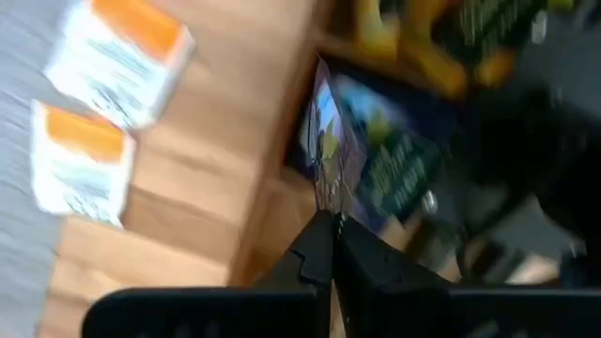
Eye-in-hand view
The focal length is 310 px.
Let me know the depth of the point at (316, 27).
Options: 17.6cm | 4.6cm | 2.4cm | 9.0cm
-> 17.6cm
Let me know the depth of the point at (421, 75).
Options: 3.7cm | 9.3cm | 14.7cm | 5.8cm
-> 14.7cm
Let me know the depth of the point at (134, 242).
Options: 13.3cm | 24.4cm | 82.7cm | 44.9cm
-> 24.4cm
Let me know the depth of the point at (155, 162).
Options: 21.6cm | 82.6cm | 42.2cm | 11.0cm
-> 21.6cm
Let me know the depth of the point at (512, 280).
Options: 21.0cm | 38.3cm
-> 21.0cm
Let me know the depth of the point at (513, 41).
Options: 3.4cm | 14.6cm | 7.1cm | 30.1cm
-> 14.6cm
